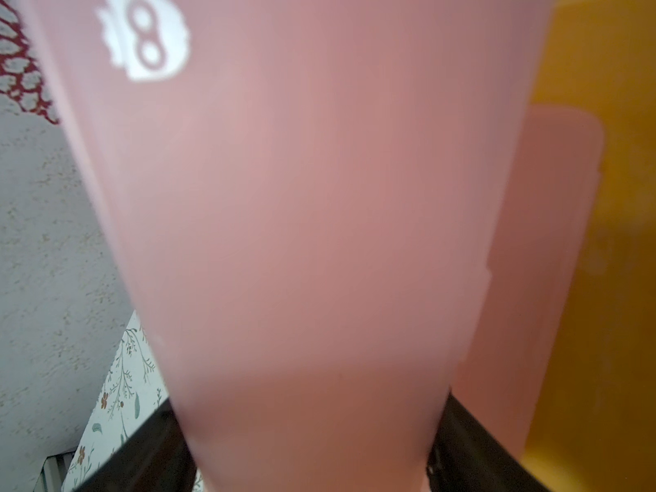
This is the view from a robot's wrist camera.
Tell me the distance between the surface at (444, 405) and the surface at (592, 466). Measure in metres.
I'd say 0.078 metres.

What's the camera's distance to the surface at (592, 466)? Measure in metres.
The camera is 0.111 metres from the surface at (592, 466).

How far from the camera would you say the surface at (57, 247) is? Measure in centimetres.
I'd estimate 34.2 centimetres.

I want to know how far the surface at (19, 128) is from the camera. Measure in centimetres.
Close to 29.7 centimetres.

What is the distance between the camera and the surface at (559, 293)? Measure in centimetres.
Estimated at 13.1 centimetres.

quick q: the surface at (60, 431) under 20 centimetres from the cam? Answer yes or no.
no

